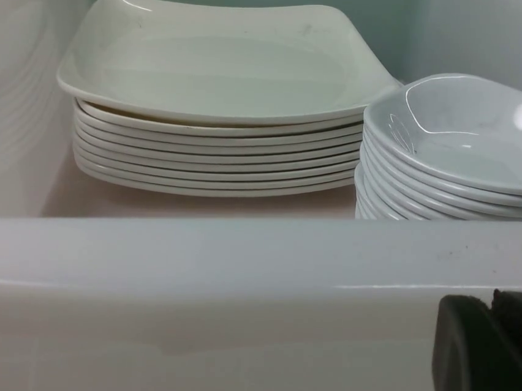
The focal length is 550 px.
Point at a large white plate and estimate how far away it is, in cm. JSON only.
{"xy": [171, 61], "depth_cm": 47.3}
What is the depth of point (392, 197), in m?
0.28
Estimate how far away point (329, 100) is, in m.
0.43
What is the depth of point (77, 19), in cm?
49.4
